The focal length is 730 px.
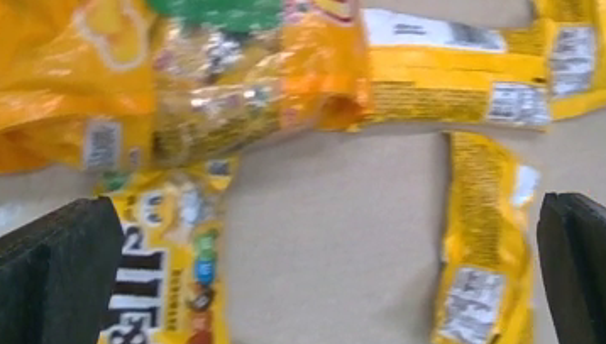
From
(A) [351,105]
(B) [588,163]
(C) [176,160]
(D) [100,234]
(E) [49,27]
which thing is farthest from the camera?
(B) [588,163]

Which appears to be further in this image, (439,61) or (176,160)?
(439,61)

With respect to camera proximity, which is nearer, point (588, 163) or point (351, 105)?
point (351, 105)

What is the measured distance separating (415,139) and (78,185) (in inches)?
6.36

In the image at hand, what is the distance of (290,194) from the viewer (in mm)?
342

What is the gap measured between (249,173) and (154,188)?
0.05 m

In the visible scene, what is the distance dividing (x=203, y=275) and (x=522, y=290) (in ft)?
0.49

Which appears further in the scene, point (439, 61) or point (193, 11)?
point (439, 61)

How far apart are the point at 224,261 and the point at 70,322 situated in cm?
19.8

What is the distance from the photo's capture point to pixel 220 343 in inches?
12.22

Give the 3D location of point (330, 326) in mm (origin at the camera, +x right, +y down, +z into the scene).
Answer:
(14, 70, 344)

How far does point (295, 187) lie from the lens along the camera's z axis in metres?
0.34

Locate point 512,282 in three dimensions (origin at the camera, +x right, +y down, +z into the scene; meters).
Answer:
(0.100, 0.052, 0.345)

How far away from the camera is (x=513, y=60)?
1.198 ft

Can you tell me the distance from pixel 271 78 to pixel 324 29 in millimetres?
28

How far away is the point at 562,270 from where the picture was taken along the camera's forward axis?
0.13 metres

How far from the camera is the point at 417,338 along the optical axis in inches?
14.15

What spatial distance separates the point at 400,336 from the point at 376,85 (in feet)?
0.40

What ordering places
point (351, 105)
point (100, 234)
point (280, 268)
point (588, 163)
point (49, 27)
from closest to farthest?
1. point (100, 234)
2. point (49, 27)
3. point (351, 105)
4. point (280, 268)
5. point (588, 163)

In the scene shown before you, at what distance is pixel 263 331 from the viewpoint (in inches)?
13.07

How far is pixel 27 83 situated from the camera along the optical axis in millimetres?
248

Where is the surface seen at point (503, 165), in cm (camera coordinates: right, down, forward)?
(10.1, -0.3, 36.0)

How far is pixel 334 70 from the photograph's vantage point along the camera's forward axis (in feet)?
0.92
